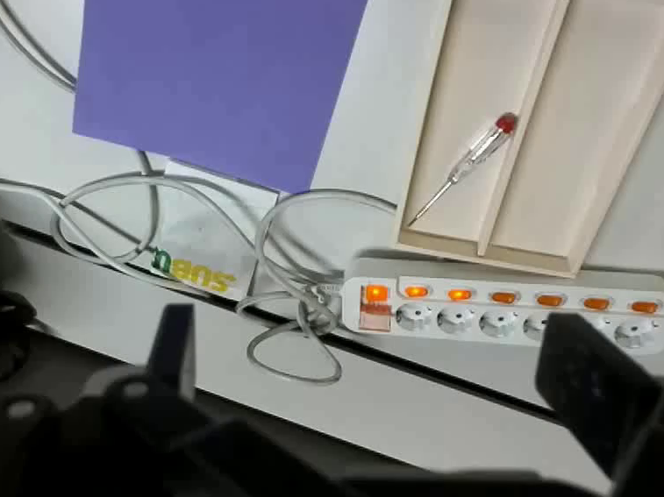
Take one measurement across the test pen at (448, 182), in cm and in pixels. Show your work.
True size ≈ 14.1 cm
Edges: (408, 223), (515, 116)
Size in pixels = √((515 - 408)² + (223 - 116)²) = 151 px
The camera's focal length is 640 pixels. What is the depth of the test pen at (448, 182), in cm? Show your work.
Depth = focal length · true size / size in pixels = 640 · 14.1 / 151 = 59.8 cm
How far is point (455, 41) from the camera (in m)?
0.55
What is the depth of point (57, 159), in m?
0.72
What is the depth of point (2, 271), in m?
0.85
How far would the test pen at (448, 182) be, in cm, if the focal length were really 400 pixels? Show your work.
Depth = focal length · true size / size in pixels = 400 · 14.1 / 151 = 37.4 cm
